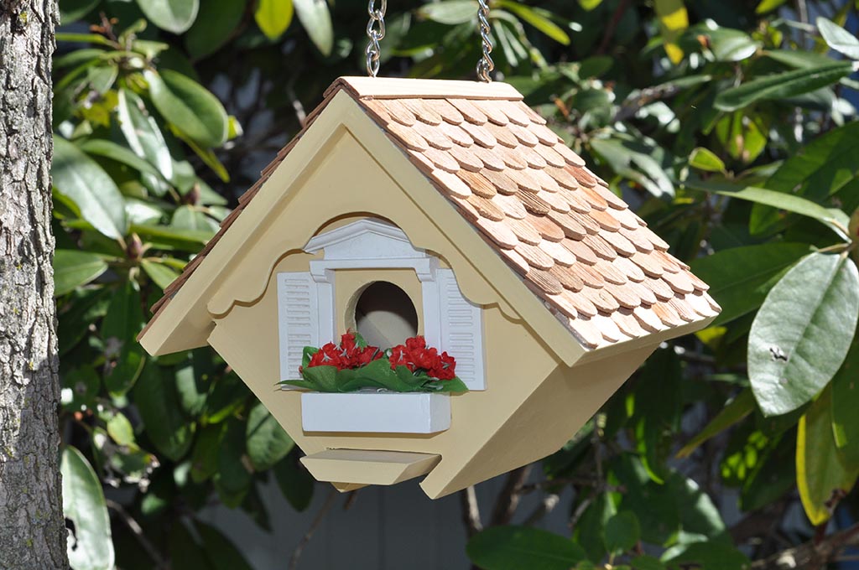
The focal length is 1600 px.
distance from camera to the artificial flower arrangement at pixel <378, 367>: 27.3 in.
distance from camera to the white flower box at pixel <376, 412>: 27.0 in.
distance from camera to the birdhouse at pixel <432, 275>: 27.2 in.
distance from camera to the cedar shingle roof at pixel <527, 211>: 27.2 in.
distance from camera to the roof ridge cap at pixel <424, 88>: 28.3 in.
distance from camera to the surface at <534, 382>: 26.6 in.
